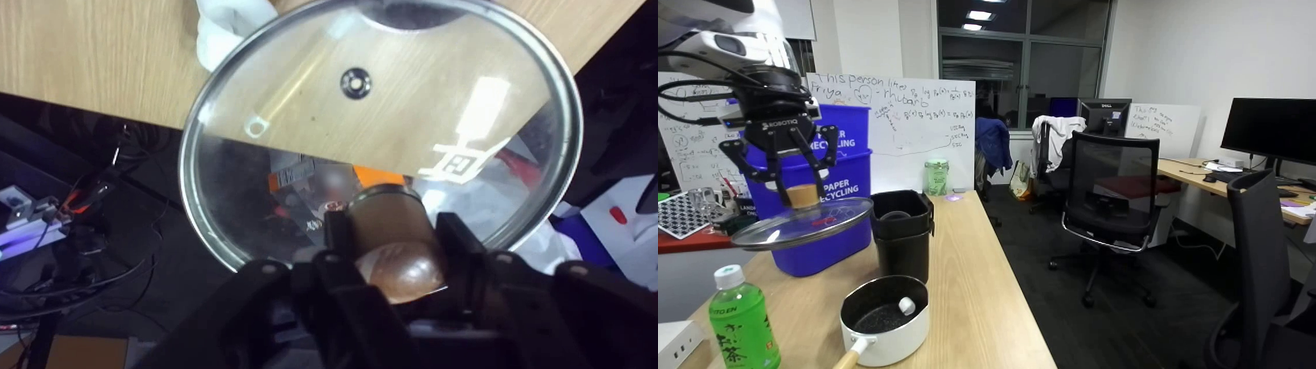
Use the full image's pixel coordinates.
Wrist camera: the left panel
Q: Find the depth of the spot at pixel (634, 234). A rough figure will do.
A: ~188 centimetres.
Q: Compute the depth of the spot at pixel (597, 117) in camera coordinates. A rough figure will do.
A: ~132 centimetres.
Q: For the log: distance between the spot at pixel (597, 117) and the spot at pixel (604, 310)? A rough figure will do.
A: ~145 centimetres.
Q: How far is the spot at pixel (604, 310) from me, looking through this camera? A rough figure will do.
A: ~11 centimetres.
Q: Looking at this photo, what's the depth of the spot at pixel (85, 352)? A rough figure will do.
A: ~226 centimetres.
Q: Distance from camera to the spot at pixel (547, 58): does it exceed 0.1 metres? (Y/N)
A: Y.
